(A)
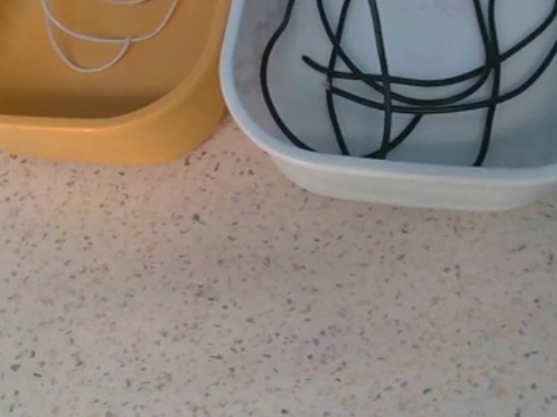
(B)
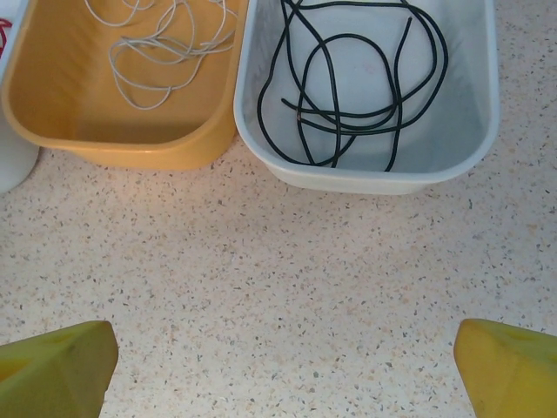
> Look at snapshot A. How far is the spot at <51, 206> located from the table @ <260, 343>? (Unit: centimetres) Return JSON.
{"result_cm": 13}
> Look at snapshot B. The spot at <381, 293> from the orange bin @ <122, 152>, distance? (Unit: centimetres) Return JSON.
{"result_cm": 20}
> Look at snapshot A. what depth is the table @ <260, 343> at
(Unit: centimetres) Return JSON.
{"result_cm": 28}
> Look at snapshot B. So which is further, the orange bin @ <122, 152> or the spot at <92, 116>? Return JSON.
{"result": "spot at <92, 116>"}
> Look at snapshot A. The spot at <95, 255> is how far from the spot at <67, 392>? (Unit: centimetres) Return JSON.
{"result_cm": 7}
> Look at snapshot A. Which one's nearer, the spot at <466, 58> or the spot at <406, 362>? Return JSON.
{"result": "spot at <406, 362>"}
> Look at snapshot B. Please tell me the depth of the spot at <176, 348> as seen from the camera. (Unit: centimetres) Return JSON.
{"result_cm": 24}
